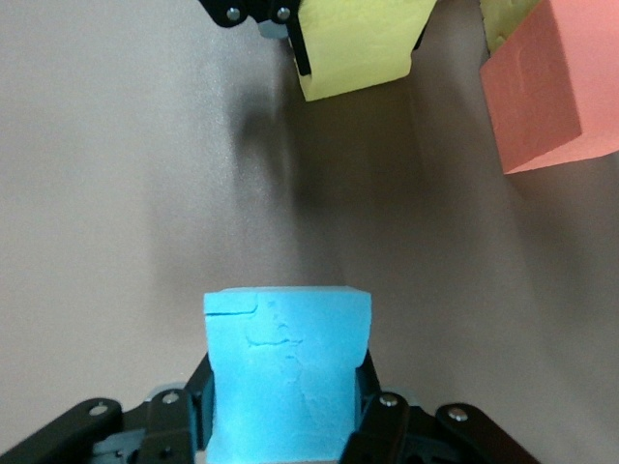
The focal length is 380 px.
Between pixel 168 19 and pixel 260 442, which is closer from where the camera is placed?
pixel 260 442

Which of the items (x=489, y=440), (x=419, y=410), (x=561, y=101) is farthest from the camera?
(x=561, y=101)

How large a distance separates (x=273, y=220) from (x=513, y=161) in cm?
13.0

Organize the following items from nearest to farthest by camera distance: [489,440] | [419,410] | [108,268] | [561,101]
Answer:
[489,440], [419,410], [561,101], [108,268]

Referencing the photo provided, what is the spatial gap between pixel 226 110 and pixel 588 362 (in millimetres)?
235

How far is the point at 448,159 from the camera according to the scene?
205 mm

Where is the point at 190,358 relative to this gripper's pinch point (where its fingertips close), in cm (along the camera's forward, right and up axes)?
(2.5, -5.2, 0.0)

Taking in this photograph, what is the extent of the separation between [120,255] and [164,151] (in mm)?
59

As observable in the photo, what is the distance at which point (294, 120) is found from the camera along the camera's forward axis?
0.203 m

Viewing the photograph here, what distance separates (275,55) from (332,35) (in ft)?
0.205

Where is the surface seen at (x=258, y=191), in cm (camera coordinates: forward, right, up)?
(19.9, -2.8, 2.3)

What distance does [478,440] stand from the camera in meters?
0.095

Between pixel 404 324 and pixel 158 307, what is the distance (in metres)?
0.127

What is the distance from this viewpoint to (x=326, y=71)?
17.8 centimetres

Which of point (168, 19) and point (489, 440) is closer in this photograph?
point (489, 440)

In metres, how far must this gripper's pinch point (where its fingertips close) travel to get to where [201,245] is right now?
0.080

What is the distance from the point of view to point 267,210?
0.198 m

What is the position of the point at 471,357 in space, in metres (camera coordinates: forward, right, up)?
(0.195, 0.083, -0.063)

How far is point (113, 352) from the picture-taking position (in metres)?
0.188

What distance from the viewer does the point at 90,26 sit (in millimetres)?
203

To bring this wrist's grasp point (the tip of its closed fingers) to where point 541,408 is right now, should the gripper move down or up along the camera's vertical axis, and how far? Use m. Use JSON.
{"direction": "down", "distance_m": 0.028}

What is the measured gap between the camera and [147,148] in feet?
0.651

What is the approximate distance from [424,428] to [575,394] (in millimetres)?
141

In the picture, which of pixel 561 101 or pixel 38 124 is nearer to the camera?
pixel 561 101

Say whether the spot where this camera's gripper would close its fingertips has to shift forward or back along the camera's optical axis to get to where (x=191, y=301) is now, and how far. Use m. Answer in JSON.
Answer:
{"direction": "forward", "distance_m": 0.028}

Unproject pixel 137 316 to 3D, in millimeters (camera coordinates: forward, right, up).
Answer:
(190, -89, -41)

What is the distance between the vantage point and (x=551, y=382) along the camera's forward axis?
19.6cm
